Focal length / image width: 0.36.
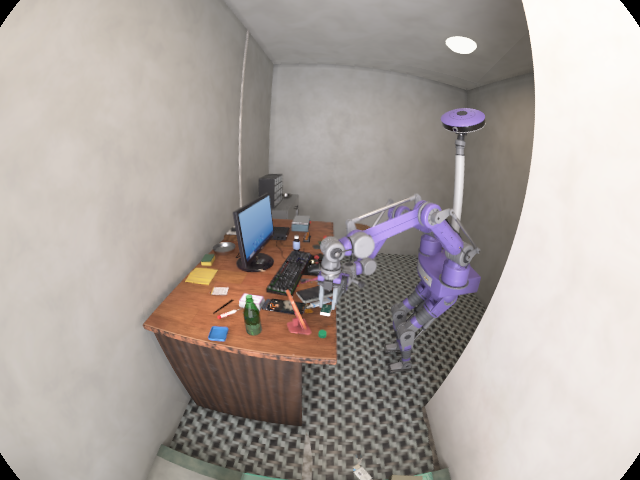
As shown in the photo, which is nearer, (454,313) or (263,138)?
(454,313)

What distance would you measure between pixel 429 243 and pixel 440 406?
0.996 metres

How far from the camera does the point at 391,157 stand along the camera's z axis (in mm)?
2774

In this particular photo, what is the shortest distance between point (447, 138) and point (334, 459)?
138.43 inches

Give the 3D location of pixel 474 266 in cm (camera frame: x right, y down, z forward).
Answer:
(190.0, 32.6, 240.2)

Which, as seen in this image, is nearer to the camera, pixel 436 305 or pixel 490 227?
pixel 436 305

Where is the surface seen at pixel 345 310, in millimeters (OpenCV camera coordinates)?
(239, 661, 2098)

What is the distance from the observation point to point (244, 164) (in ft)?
6.593

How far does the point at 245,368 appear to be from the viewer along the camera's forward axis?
0.817 meters

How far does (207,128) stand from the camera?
1243 mm

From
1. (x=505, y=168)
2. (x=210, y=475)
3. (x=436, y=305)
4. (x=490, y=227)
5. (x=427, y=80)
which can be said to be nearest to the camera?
(x=210, y=475)

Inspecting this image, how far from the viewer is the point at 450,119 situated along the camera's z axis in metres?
0.917

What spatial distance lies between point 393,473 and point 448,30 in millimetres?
2959

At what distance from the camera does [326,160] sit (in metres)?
2.835

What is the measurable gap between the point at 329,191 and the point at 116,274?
263.1 cm

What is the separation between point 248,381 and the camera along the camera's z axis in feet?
2.815

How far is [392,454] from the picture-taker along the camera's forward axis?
851 mm

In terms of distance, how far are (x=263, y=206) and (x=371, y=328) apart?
1363mm

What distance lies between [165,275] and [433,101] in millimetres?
3369

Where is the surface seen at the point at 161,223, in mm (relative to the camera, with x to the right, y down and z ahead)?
(-766, -80, 938)

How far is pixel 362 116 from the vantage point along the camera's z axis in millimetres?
2592

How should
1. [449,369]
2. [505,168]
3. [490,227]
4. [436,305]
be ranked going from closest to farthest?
1. [436,305]
2. [449,369]
3. [505,168]
4. [490,227]

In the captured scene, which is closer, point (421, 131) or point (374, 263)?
point (374, 263)
